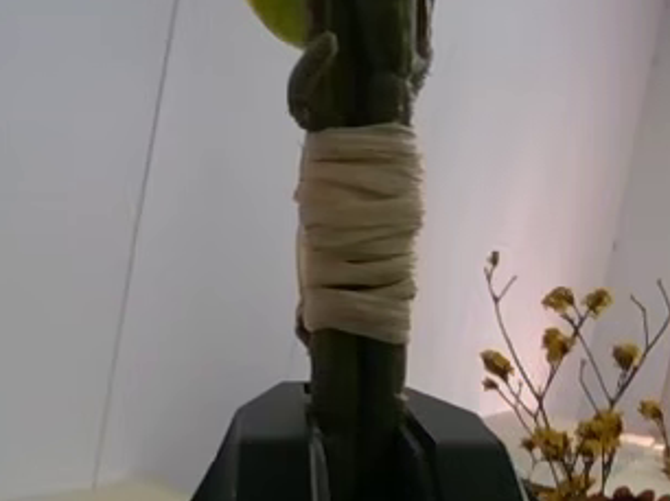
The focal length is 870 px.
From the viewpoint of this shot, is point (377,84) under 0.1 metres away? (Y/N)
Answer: Y.
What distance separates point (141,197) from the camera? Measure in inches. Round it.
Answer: From the viewpoint of this photo, point (141,197) is 36 inches away.
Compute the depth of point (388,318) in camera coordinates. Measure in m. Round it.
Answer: In this image, the depth of point (388,318) is roughly 0.08 metres.
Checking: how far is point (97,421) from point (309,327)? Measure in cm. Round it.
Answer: The estimated distance from point (309,327) to point (97,421) is 87 centimetres.
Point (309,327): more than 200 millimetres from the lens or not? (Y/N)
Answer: N.
